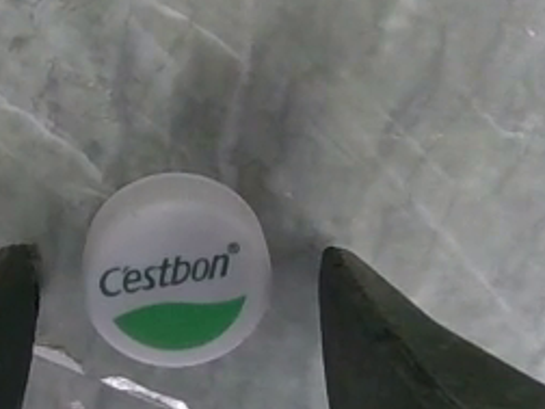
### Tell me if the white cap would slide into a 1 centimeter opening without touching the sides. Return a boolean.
False

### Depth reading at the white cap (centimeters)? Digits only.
13.9

